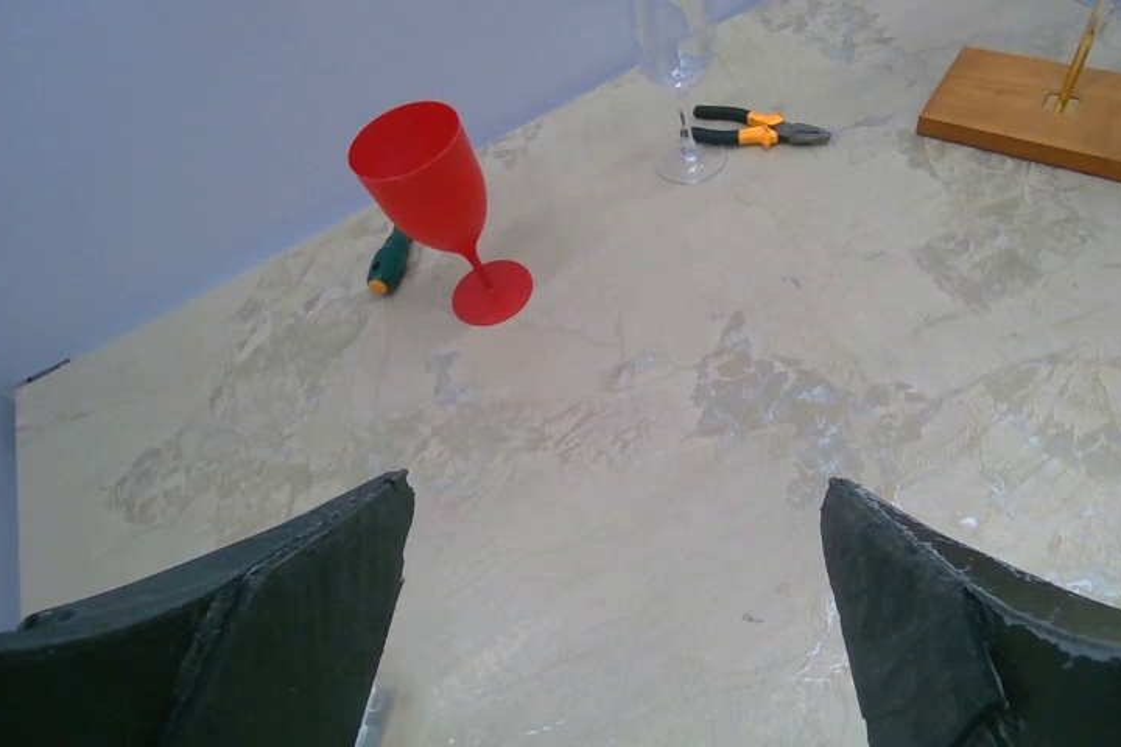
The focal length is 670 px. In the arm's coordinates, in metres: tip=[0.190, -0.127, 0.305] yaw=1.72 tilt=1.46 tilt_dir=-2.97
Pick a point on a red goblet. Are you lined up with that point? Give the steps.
Red goblet: pixel (442, 182)
Where the gripper would land, going straight down: (725, 707)
Gap right in the picture ≈ -0.160 m
Gap up in the picture ≈ 0.305 m
Picture right, in the arm's axes = (cos(yaw), sin(yaw)) = (cos(1.72), sin(1.72)) = (-0.149, 0.989)
Picture up, in the arm's axes = (-sin(yaw), cos(yaw)) = (-0.989, -0.149)
Move = gap right * picture right + gap up * picture up = -0.160 * (-0.149, 0.989) + 0.305 * (-0.989, -0.149) = (-0.278, -0.204) m
New position = tip + move = (0.190, -0.127) + (-0.278, -0.204) = (-0.088, -0.331) m
Length of the move = sqrt((-0.278)^2 + (-0.204)^2) = 0.345 m
Lined up (within 0.02 m)? 0.345 >= 0.02, so no
